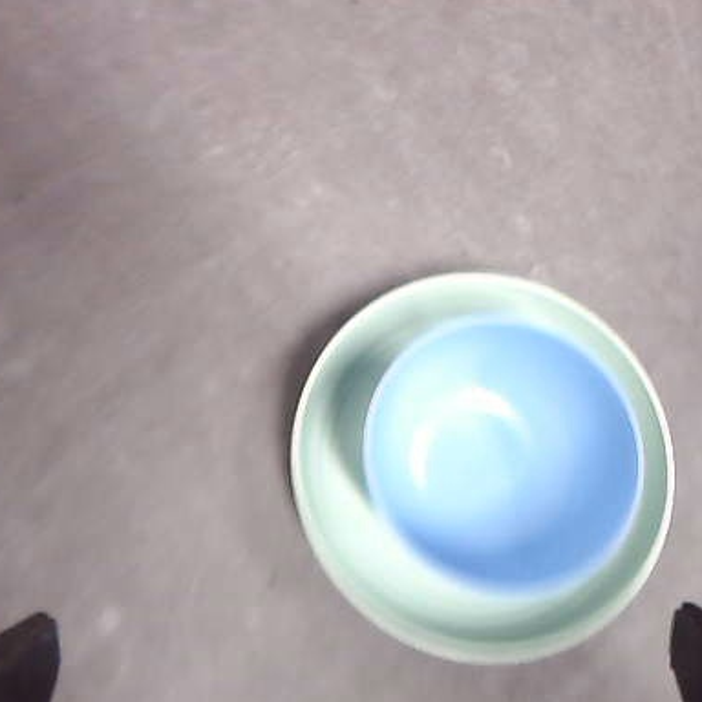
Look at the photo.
Quick one: is the bowl at pixel column 454, row 615 under 16 centimeters wide? Return a boolean. -> false
What's the distance from my viewpoint to the bowl at pixel column 454, row 615? Roughly is fine. -> The bowl at pixel column 454, row 615 has a depth from the camera of 41 centimeters.
